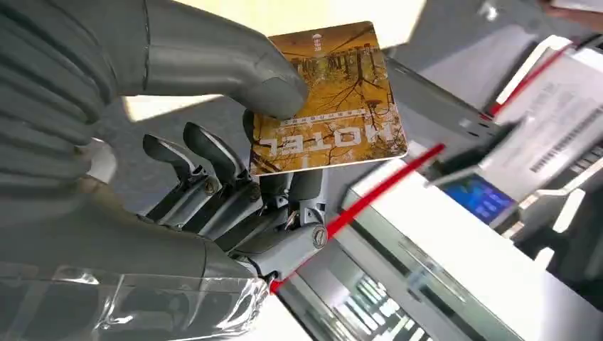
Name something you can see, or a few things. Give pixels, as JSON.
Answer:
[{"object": "card", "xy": [330, 106]}]

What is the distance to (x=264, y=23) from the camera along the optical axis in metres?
0.390
